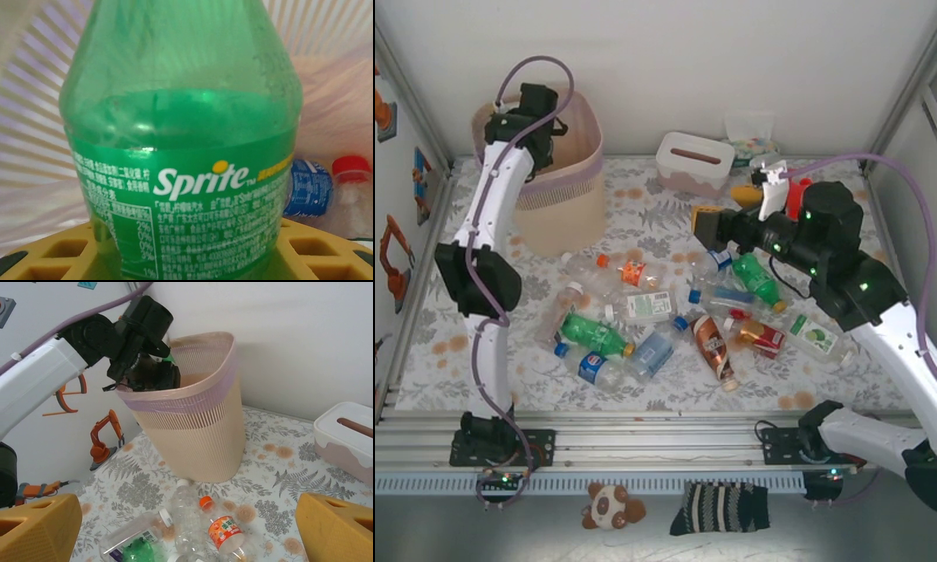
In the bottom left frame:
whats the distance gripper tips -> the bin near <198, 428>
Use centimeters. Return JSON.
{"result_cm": 35.8}
